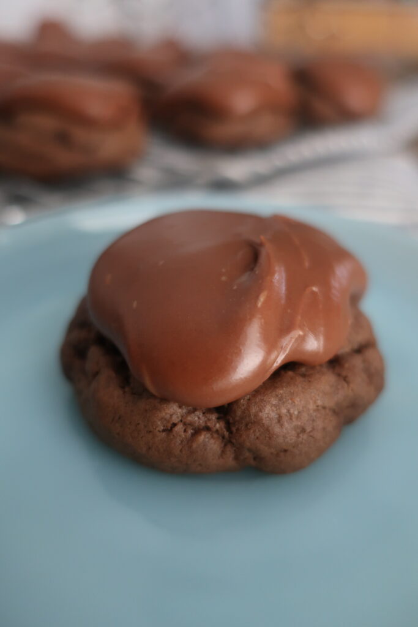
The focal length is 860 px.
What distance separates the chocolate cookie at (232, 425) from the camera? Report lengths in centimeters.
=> 18.9 cm
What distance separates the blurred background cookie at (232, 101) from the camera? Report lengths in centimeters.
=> 37.3 cm
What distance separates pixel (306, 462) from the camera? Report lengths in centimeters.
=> 19.1 cm
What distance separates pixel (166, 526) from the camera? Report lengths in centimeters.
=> 18.2 cm
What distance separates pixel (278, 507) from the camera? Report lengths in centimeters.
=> 18.6 cm
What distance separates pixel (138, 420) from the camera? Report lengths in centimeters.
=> 19.0 cm
